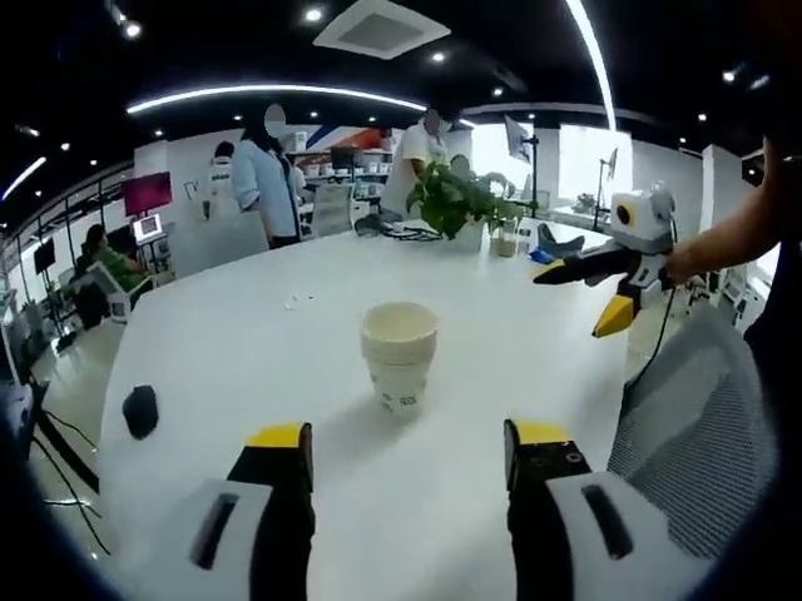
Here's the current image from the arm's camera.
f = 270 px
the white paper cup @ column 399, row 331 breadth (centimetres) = 6.1
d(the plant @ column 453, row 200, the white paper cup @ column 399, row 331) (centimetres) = 61.5
